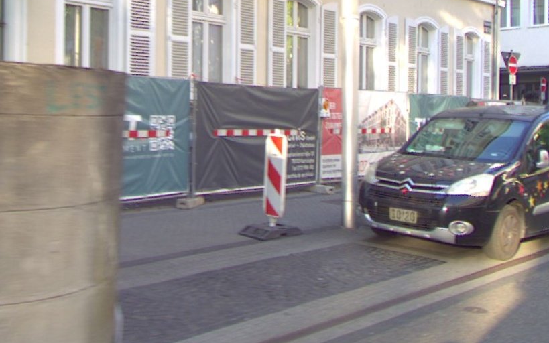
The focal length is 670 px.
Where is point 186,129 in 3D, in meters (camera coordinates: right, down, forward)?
(-1.41, -0.64, 10.57)

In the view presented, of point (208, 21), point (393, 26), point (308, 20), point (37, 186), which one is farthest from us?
point (393, 26)

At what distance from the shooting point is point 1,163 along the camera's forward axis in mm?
3433

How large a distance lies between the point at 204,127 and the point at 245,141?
3.28 ft

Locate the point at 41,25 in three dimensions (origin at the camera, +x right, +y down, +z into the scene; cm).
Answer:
(-339, -205, 925)

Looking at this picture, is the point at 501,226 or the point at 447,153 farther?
the point at 447,153

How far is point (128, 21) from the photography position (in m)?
10.4

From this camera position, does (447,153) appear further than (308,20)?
No

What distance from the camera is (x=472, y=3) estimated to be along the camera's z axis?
20.0m

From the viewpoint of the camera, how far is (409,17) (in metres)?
17.2

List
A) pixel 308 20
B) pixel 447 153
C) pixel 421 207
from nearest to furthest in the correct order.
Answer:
1. pixel 421 207
2. pixel 447 153
3. pixel 308 20

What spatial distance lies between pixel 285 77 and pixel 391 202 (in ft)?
19.1

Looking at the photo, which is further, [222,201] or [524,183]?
[222,201]

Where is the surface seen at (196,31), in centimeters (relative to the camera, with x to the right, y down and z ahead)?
(-140, -246, 1194)

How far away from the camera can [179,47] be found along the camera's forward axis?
11319 mm

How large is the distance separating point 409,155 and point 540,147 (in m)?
1.48

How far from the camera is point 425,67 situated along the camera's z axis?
1860cm

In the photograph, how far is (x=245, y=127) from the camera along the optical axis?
37.9 ft

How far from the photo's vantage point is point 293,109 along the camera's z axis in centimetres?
1257

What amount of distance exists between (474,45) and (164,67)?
1240 centimetres

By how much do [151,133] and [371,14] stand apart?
8403 mm

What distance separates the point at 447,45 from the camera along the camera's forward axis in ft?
63.0

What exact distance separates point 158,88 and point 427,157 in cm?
396
